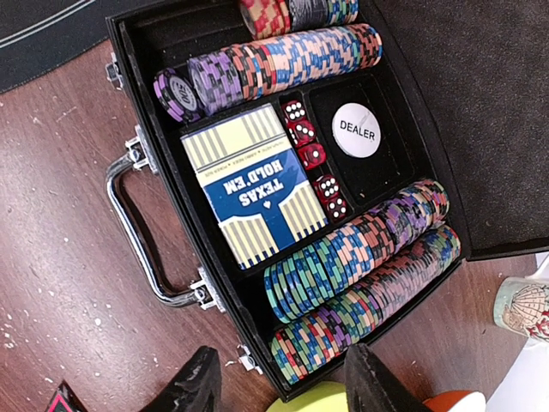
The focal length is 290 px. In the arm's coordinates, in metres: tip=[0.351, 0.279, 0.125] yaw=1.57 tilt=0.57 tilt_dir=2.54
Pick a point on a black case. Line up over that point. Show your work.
Black case: pixel (155, 38)
Going straight down, the gripper lands at: (239, 305)
Error right in the picture: about -0.057 m
Error up in the picture: about 0.181 m
Picture right, in the arm's axes = (cos(yaw), sin(yaw)) = (cos(1.57), sin(1.57)) = (0.001, 1.000)
Picture up, in the arm's axes = (-sin(yaw), cos(yaw)) = (-1.000, 0.001)
Move = error right * picture right + error up * picture up = -0.057 * (0.001, 1.000) + 0.181 * (-1.000, 0.001) = (-0.181, -0.057) m
New position = tip + move = (0.351, 0.279) + (-0.181, -0.057) = (0.170, 0.222) m
Length of the move = sqrt((-0.181)^2 + (-0.057)^2) = 0.190 m
Lined up to begin with (within 0.02 m)? 0.190 >= 0.02, so no
